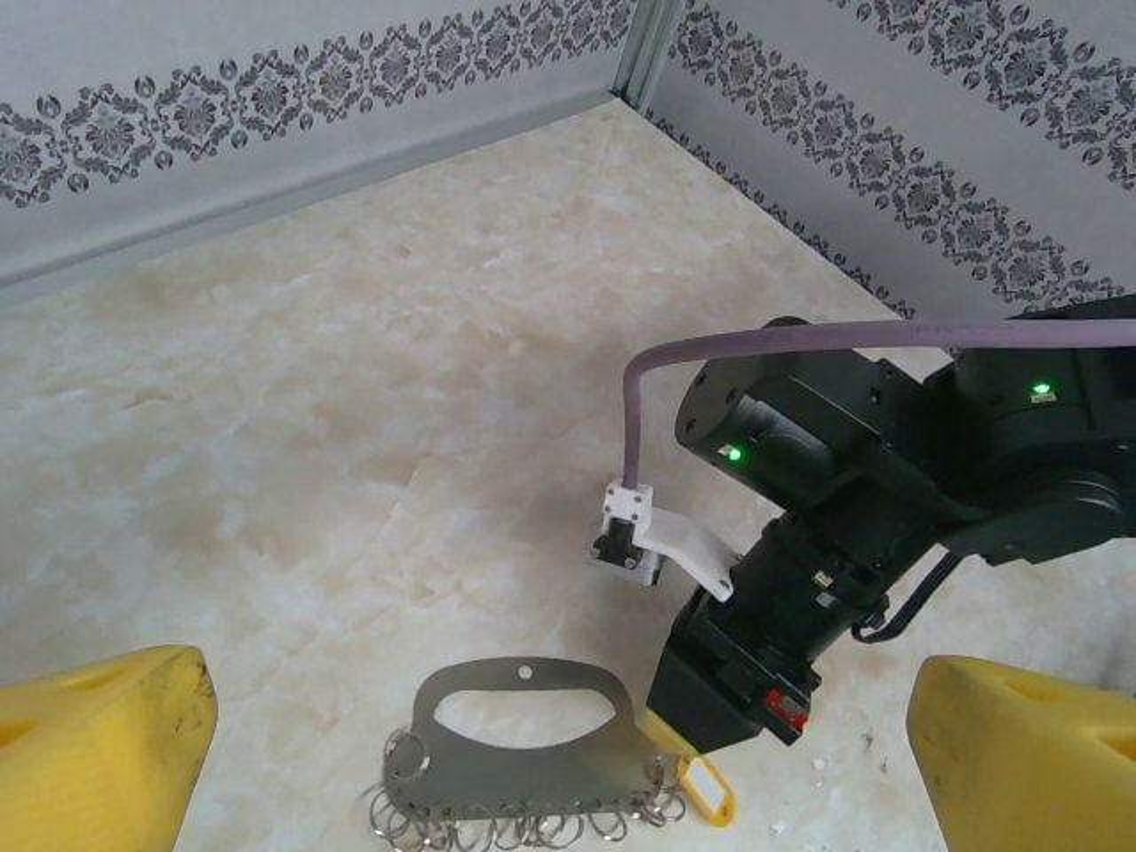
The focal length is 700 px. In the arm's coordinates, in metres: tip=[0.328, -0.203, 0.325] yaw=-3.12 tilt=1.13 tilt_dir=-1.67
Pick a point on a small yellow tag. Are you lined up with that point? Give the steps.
Small yellow tag: pixel (707, 790)
Going straight down, the gripper lands: below the picture
Gap right in the picture ≈ 0.158 m
Gap up in the picture ≈ 0.049 m
Picture right, in the arm's axes = (cos(yaw), sin(yaw)) = (cos(-3.12), sin(-3.12)) = (-1.000, -0.022)
Picture up, in the arm's axes = (-sin(yaw), cos(yaw)) = (0.022, -1.000)
Move = gap right * picture right + gap up * picture up = 0.158 * (-1.000, -0.022) + 0.049 * (0.022, -1.000) = (-0.157, -0.052) m
Goal = tip + move = (0.328, -0.203) + (-0.157, -0.052) = (0.171, -0.255) m
Length of the move = sqrt((-0.157)^2 + (-0.052)^2) = 0.165 m
Lined up (within 0.02 m)? 0.165 >= 0.02, so no
